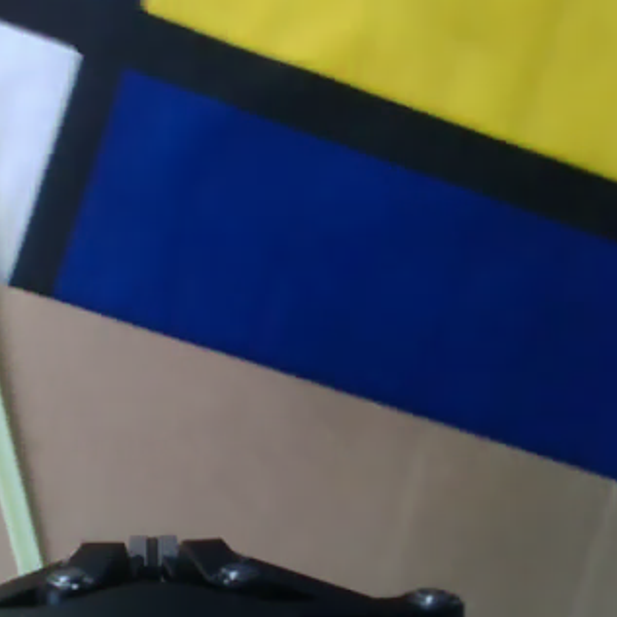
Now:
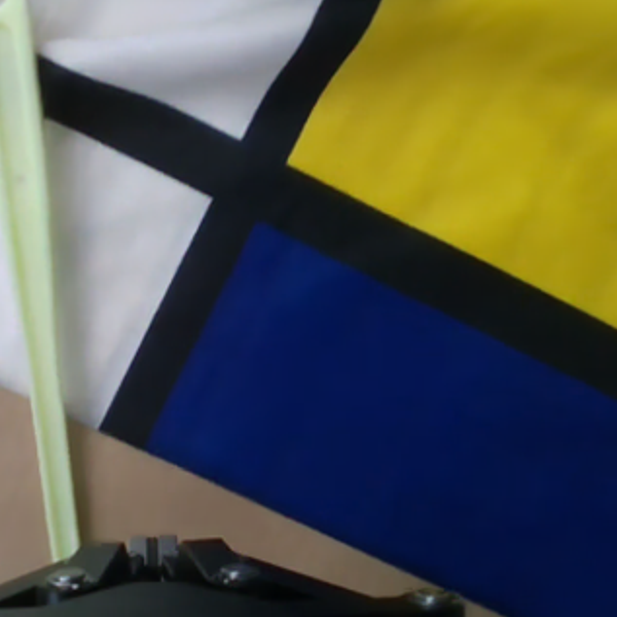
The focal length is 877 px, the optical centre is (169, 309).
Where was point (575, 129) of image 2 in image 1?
out of view
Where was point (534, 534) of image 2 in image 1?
[421, 329]
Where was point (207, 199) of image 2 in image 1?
[77, 54]
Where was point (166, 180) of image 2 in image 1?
[35, 40]
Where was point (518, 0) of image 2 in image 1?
out of view
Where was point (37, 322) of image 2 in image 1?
out of view
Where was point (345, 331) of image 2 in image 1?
[221, 162]
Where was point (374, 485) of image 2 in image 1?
[267, 303]
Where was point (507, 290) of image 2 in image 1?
[364, 104]
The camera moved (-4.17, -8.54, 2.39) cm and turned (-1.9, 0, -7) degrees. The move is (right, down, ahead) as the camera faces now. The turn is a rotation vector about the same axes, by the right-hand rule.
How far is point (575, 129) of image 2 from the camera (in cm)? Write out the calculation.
Same point in image 1: out of view, so can't triangulate
Estimated depth ≈ 36.0 cm
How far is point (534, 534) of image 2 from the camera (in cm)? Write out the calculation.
Same point in image 1: (421, 329)
Lens distortion: small
Corrected for the turn = (421, 329) rotated by (1.9, 0, 7) degrees = (418, 331)
Disparity in y = 331 − 534 = -203 px
Pixels from centre = 331 − 309 = 22 px
Depth = (focal length × move down − pixels from centre × move ahead) ÷ disparity = (877 × (-8.54) − 22 × 2.39) ÷ (-203) = (-7489.58 − 52.58) ÷ (-203) = -7542.16 ÷ (-203) = 37.2 cm
